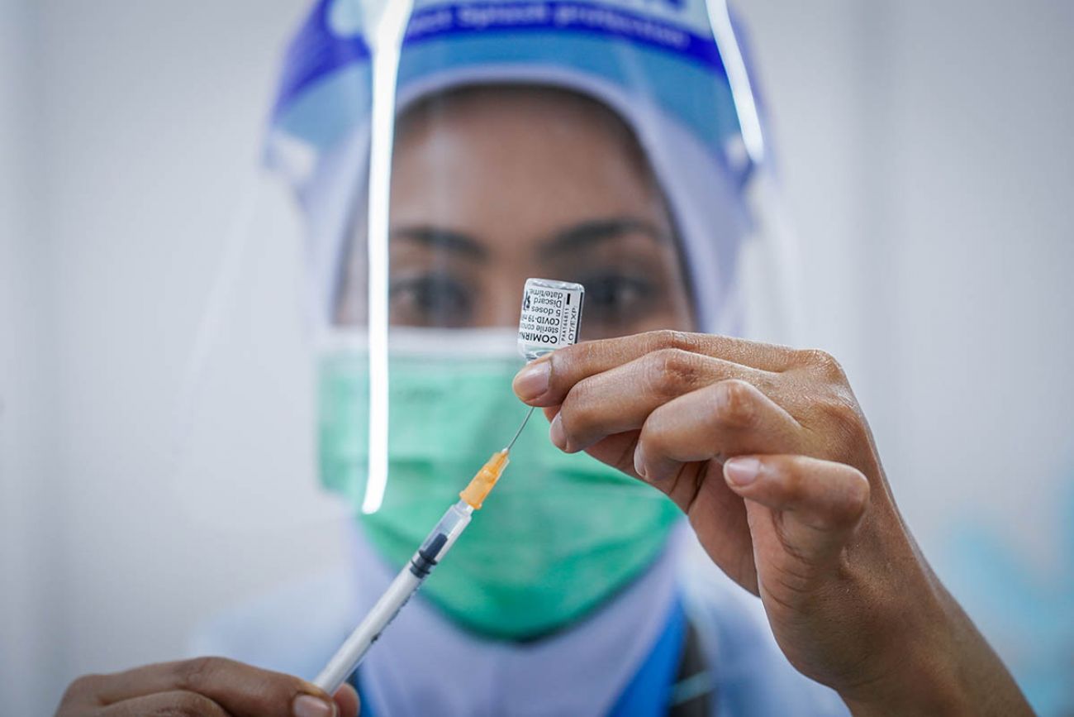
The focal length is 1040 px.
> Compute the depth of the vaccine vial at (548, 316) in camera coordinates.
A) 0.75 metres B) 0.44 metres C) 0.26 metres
C)
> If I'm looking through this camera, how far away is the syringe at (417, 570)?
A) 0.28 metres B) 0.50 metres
A)
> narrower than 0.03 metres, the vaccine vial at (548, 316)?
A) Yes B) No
A)
